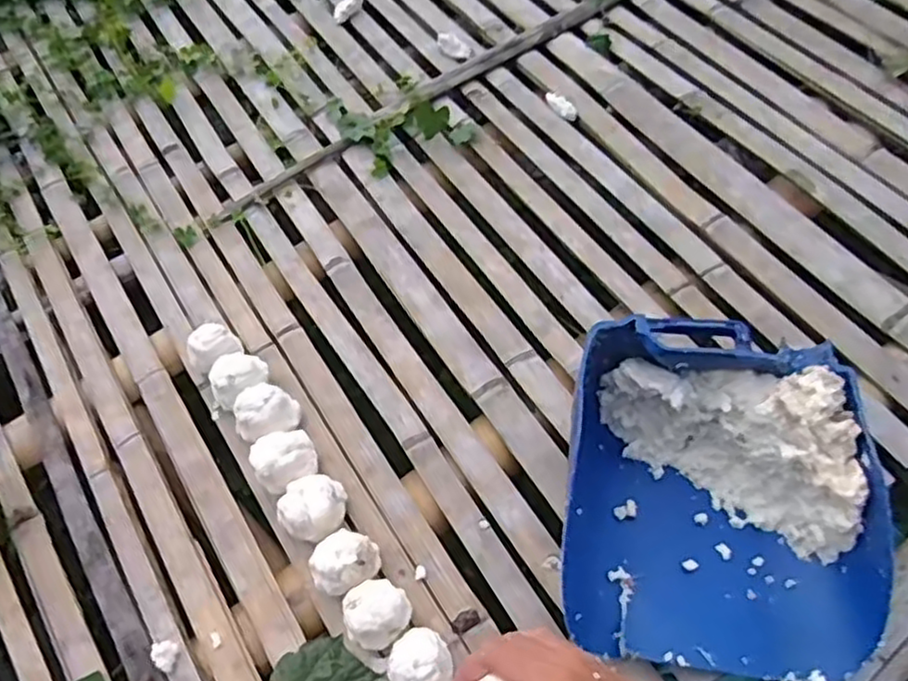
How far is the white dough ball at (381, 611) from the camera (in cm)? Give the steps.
Edge pixels: (377, 578), (377, 652)
Physical size ~ 7.9 cm
Size in pixels = 652 - 578 = 74 px
Focal length ~ 710 px
Depth = focal length * physical size / size in pixels = 710 * 7.9 / 74 = 75.8 cm
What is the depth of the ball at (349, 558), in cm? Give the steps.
Edge pixels: (314, 581), (376, 544)
Physical size ~ 8.2 cm
Size in pixels = sqrt((376 - 314)**2 + (581 - 544)**2) = 72 px
Depth = focal length * physical size / size in pixels = 710 * 8.2 / 72 = 80.9 cm
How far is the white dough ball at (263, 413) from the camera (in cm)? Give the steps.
Edge pixels: (235, 425), (300, 404)
Physical size ~ 8.6 cm
Size in pixels = sqrt((300 - 235)**2 + (425 - 404)**2) = 68 px
Depth = focal length * physical size / size in pixels = 710 * 8.6 / 68 = 89.8 cm
